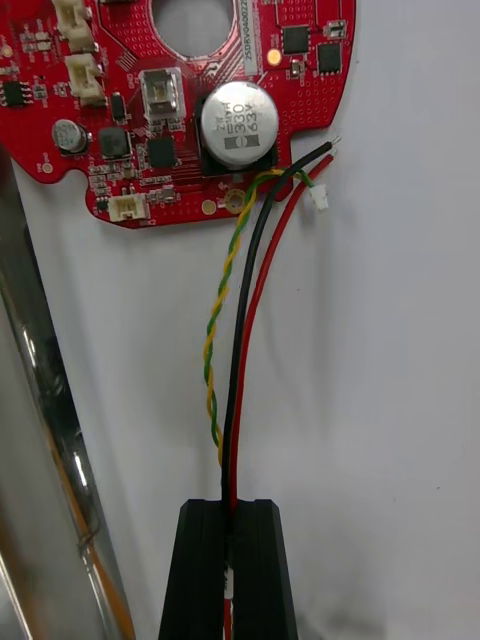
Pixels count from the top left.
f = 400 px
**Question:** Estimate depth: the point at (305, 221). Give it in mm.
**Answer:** 105 mm.

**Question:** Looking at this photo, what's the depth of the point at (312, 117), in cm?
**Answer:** 9.6 cm.

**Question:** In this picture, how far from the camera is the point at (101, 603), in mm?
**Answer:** 141 mm.

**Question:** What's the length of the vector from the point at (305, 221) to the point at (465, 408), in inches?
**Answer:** 2.9 in.

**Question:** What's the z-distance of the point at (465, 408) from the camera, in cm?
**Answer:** 11.6 cm.

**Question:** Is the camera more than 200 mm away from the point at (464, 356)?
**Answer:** No.

